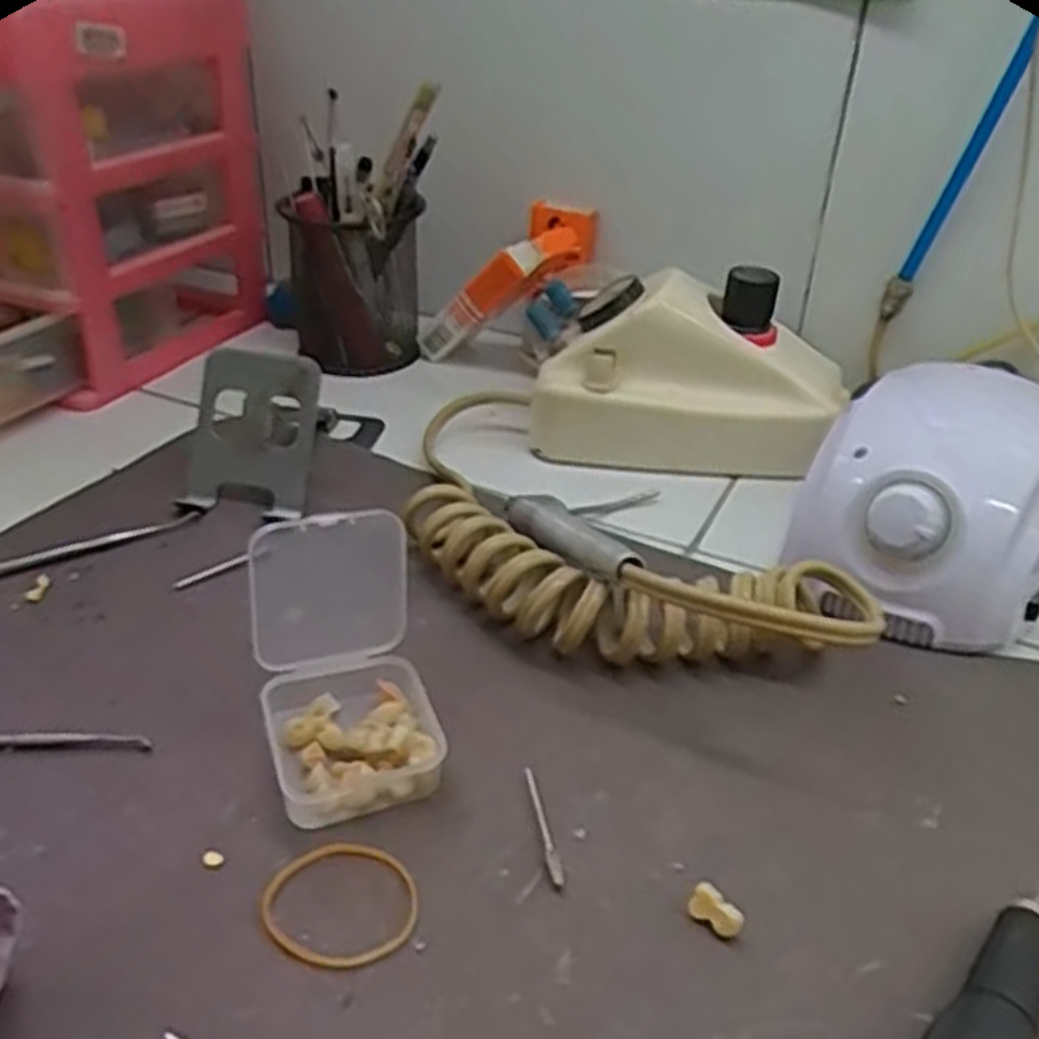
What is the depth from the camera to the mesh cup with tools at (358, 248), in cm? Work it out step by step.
Edges: (424, 83), (400, 367)
Physical size parallel to the image plane ≈ 17.7 cm
Size in pixels = √((424 − 400)² + (367 − 83)²) = 285 px
Focal length ≈ 980 px
Distance from the camera = focal length × physical size / size in pixels = 980 × 17.7 / 285 = 60.9 cm
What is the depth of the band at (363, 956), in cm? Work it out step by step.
Edges: (258, 906), (419, 905)
Physical size parallel to the image plane ≈ 4.8 cm
Size in pixels = √((419 − 258)² + (906 − 905)²) = 161 px
Distance from the camera = focal length × physical size / size in pixels = 980 × 4.8 / 161 = 29.2 cm
